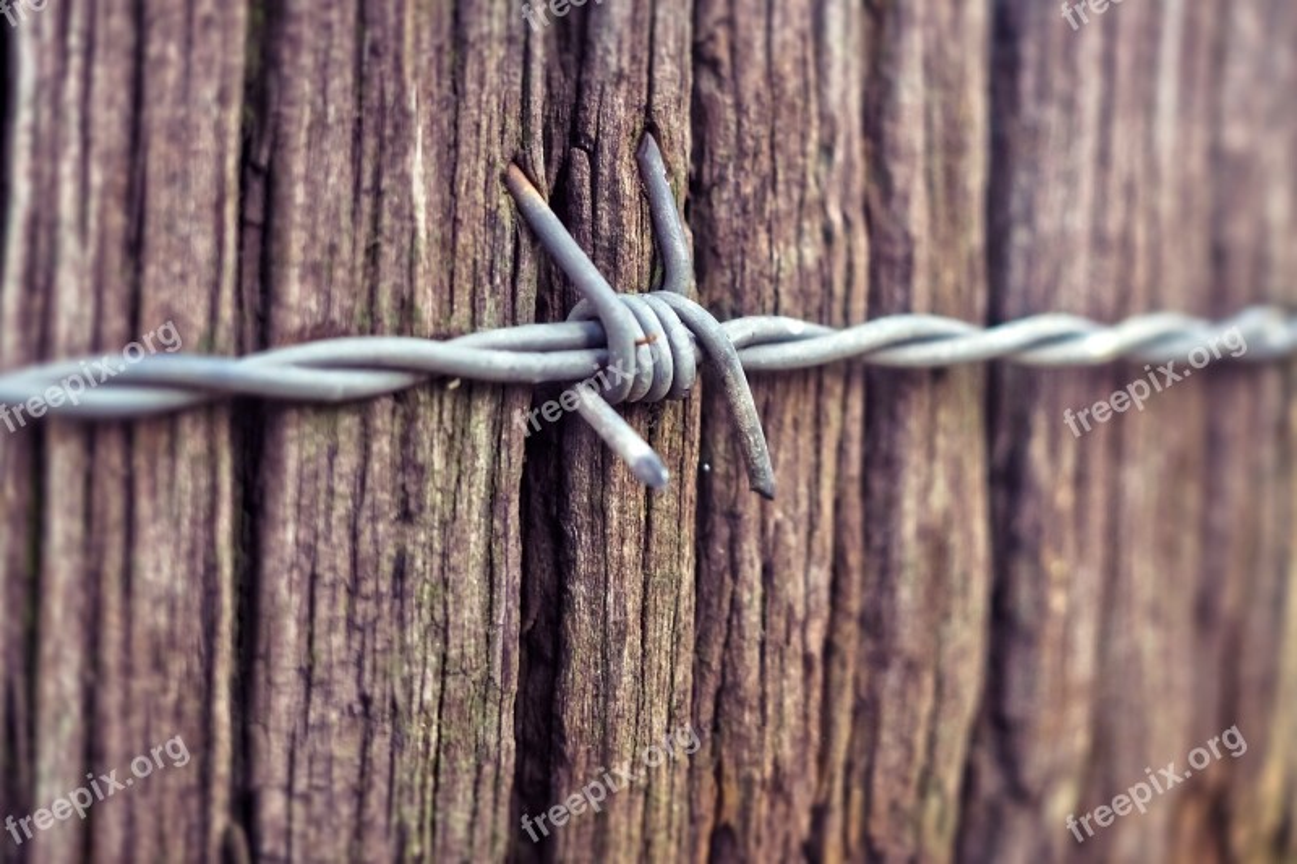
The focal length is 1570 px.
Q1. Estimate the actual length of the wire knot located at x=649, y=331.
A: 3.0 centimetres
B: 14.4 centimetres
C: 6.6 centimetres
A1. A: 3.0 centimetres

